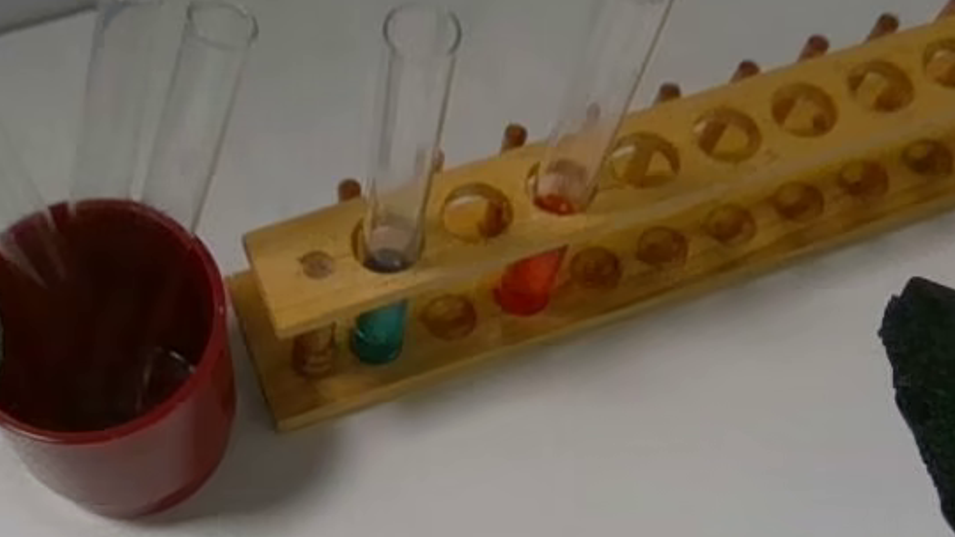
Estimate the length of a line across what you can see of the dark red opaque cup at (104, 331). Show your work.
Actual size ≈ 10.6 cm
Endpoints: (90, 200), (124, 517)
Size in pixels = √((124 − 90)² + (517 − 200)²) = 319 px
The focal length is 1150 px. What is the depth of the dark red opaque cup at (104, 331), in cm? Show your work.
Depth = focal length × actual size / size in pixels = 1150 × 10.6 / 319 = 38.2 cm
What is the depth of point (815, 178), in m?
0.45
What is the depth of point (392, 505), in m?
0.41
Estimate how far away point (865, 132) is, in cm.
37.3
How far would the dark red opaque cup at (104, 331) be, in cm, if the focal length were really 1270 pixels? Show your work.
Depth = focal length × actual size / size in pixels = 1270 × 10.6 / 319 = 42.2 cm
